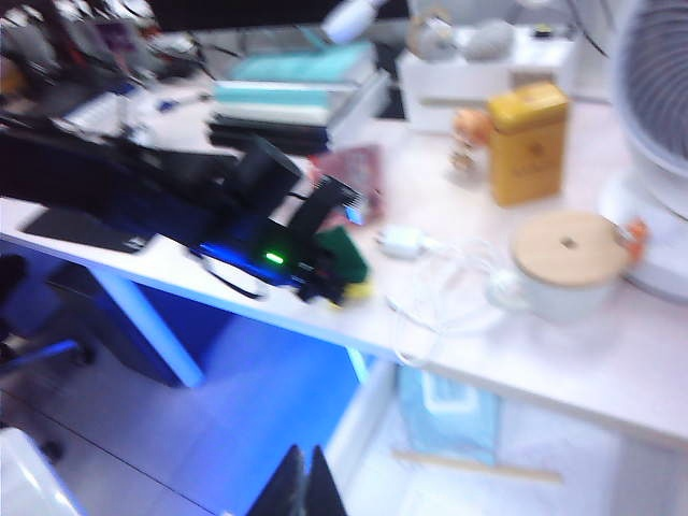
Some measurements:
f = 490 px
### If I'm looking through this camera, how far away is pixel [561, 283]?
Roughly 44.1 centimeters.

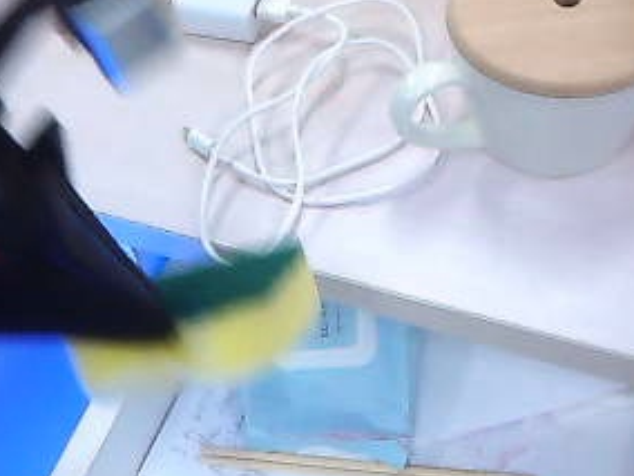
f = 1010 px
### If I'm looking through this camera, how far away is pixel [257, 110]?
Roughly 54.8 centimeters.

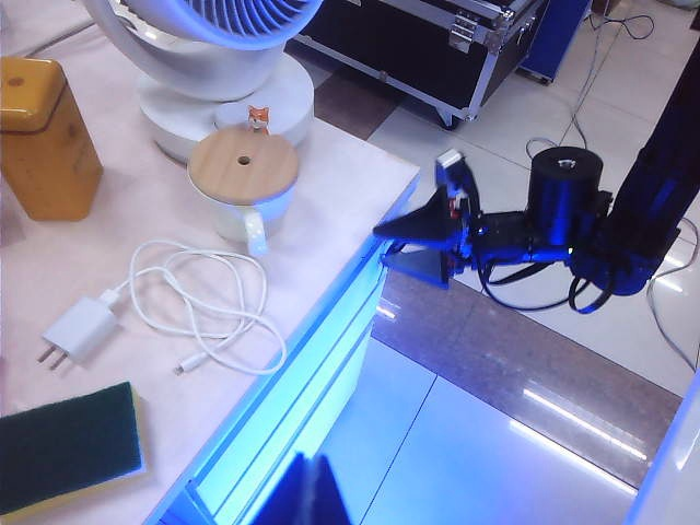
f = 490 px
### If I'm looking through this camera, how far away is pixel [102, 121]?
Roughly 61.1 centimeters.

